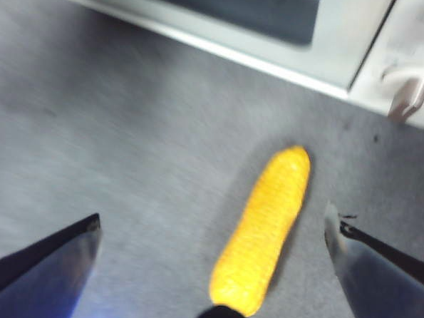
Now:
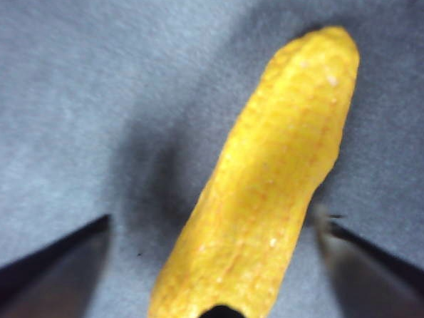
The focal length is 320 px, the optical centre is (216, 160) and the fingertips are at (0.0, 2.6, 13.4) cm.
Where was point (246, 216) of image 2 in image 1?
[257, 224]
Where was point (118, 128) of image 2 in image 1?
[197, 201]
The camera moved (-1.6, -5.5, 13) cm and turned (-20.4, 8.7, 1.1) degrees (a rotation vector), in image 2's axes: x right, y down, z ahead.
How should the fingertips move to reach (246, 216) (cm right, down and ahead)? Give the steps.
Same point in image 1: (257, 224)
Lens distortion: small
Without the rotation = (257, 224) rotated by (20.4, -8.7, -1.1) degrees = (208, 108)
Shift in y = 108 - 216 = -108 px
Pixels from centre = 108 - 160 = -52 px
Depth = (focal length × move down - pixels from centre × move ahead) / shift = (320 × (-5.5) - (-52) × 13) / (-108) = (-1760 - (-676)) / (-108) = -1084 / (-108) = 10.0 cm
Right of the camera = (x - centre x) × depth / focal length = (246 - 216) × 10.0 / 320 = 0.9 cm
Down from the camera = (y - centre y) × depth / focal length = (216 - 160) × 10.0 / 320 = 1.8 cm
From the fingertips = (right, down, depth) - fingertips = (0.9, 1.8, 10.0) - (0.0, 2.6, 13.4) = (0.9, -0.8, -3.4) cm
Is that point where the fingertips would close? no
